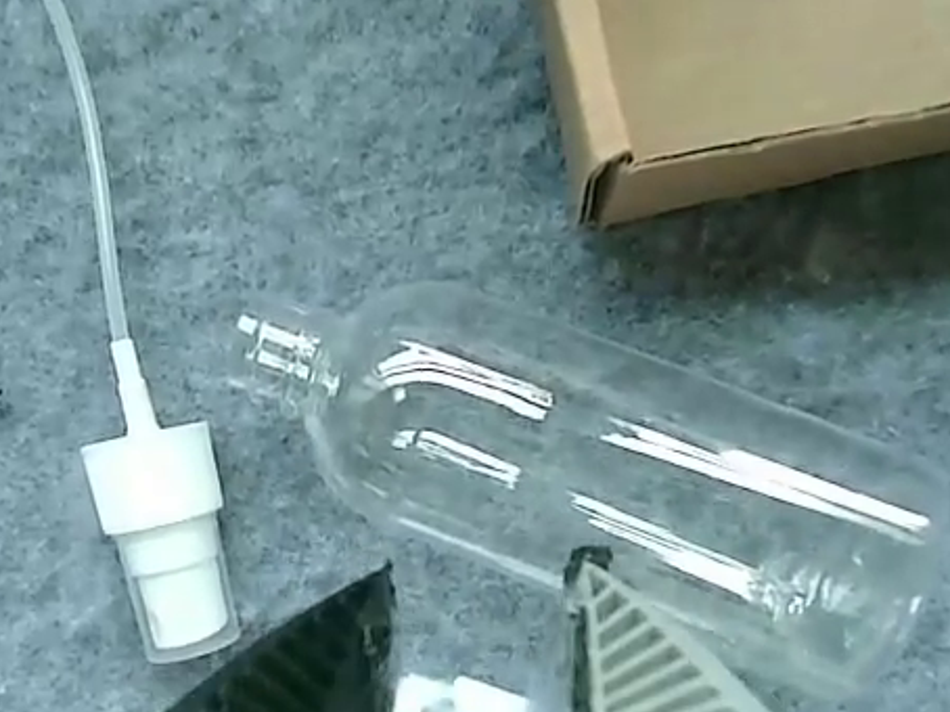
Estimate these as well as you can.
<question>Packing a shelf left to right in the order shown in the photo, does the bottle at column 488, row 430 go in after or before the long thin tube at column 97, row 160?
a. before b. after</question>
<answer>b</answer>
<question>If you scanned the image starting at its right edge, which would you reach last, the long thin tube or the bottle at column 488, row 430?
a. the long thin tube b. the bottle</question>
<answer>a</answer>
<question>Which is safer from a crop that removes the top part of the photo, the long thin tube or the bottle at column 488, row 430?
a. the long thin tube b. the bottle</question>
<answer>b</answer>
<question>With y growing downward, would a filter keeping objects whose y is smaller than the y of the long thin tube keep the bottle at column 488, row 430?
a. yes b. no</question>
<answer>b</answer>
